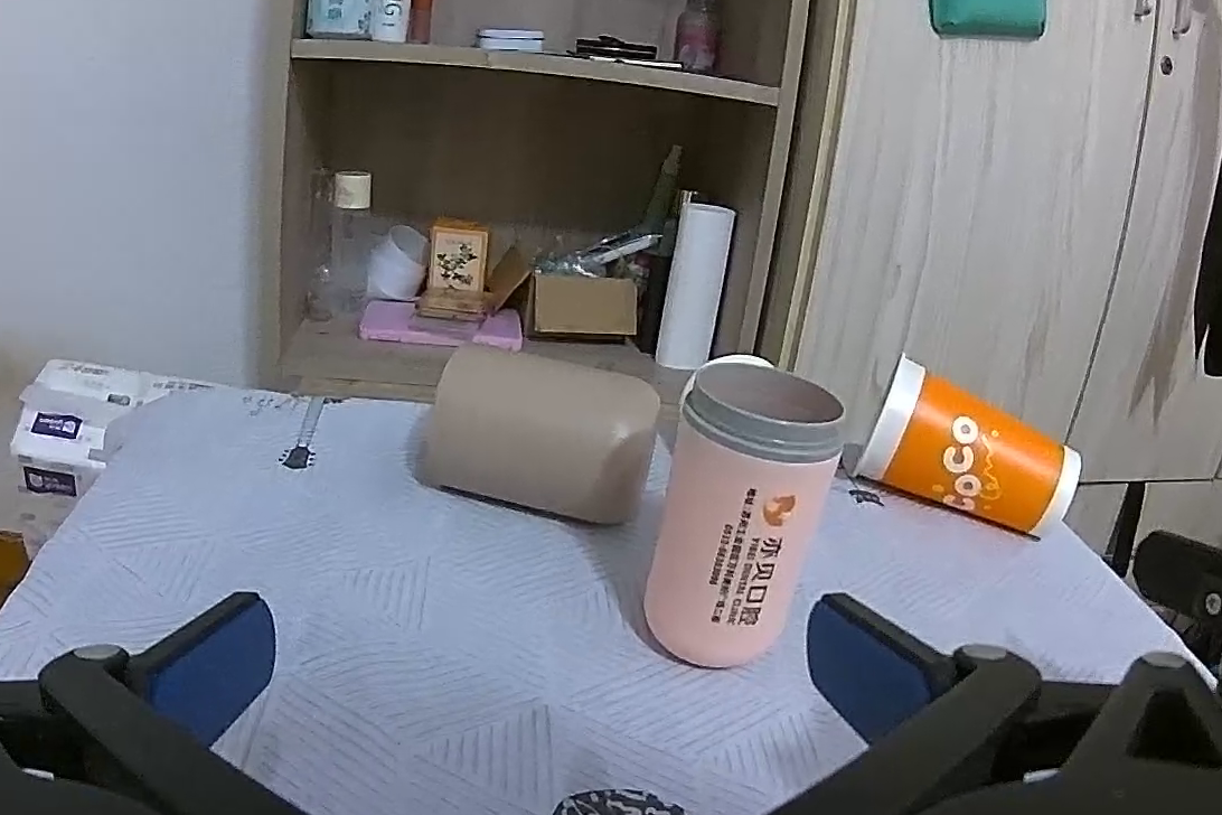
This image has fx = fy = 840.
What sign is the orange paper cup's horizontal offset from centre if leftward counts as positive, positive or negative?
[A] positive [B] negative
=> B
Sweeping across the image from its right edge, which of the orange paper cup or the pink tumbler would the gripper draw level with first?
[A] the pink tumbler [B] the orange paper cup
=> B
For a vector drawn from the pink tumbler to the beige cylinder at (524,429) in image coordinates, does its horizontal component point right or left?
[A] left [B] right
=> A
If an editor dragged the two together until they overlapped, respecting occlusion by depth, which of the pink tumbler or the orange paper cup would get covered?
[A] the orange paper cup [B] the pink tumbler
=> A
